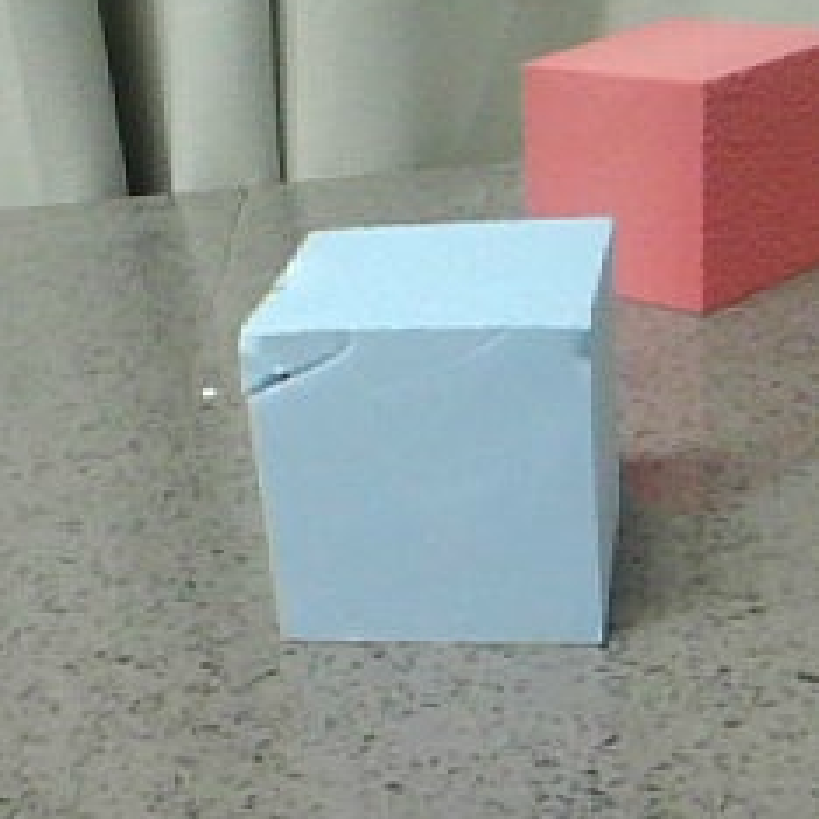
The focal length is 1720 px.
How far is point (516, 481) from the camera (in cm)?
29.8
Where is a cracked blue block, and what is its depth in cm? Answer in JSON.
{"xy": [435, 432], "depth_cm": 29.7}
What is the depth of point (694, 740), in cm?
27.7
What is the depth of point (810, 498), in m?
0.349
